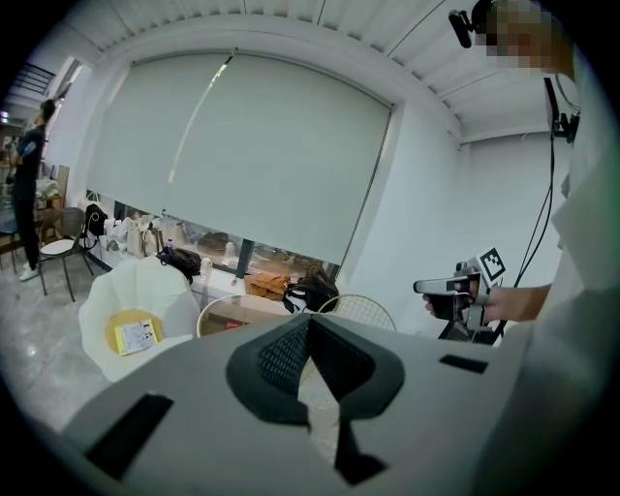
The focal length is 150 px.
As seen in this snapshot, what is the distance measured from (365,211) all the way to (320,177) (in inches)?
19.58

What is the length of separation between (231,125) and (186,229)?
1230mm

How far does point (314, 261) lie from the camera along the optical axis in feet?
5.220

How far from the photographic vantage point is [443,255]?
127.9 centimetres

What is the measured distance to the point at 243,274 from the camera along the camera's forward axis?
126.8cm

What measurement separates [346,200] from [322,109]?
2.801ft

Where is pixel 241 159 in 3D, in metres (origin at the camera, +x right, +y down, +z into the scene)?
(-0.549, -0.684, 1.009)

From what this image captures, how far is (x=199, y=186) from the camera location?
99.0 cm

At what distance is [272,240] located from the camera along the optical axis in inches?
46.90

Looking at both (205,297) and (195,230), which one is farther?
(195,230)

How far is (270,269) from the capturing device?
156.1 cm

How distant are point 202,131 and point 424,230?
2.193 m

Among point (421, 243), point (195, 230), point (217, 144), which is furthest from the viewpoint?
point (195, 230)

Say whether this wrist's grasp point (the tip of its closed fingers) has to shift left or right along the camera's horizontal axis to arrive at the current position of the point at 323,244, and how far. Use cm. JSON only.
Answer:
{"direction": "right", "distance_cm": 10.6}

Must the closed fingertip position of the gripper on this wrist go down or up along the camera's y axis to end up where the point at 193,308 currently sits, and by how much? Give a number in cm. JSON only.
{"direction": "down", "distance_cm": 32.4}

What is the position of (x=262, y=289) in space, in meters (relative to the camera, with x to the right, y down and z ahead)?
(-0.392, 0.367, 1.126)

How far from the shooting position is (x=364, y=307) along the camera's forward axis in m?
1.106

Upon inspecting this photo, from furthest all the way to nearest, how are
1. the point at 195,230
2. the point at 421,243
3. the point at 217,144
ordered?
1. the point at 195,230
2. the point at 421,243
3. the point at 217,144

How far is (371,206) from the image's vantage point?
117.2 cm

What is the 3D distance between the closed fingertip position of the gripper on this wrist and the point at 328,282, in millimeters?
1183

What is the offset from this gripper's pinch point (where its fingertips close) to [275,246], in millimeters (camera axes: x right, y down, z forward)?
(-299, -35, 1095)

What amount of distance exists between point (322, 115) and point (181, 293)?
1.715 m

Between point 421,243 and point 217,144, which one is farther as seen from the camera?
point 421,243

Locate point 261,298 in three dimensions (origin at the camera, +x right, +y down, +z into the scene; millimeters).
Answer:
(-368, 411, 1025)

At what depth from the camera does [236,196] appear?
3.498ft

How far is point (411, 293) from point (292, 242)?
1308 millimetres
